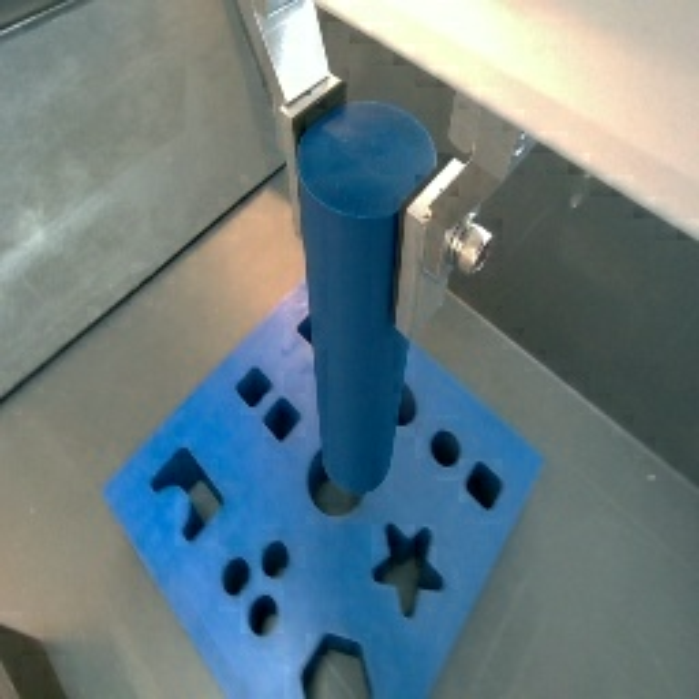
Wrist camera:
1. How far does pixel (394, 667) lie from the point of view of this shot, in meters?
0.248 m
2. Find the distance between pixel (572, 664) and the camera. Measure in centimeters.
29.2 cm
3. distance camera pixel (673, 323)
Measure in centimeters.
31.8 cm
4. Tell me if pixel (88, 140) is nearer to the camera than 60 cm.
yes
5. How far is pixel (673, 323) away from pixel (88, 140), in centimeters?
53.1 cm
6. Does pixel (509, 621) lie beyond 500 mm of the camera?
no
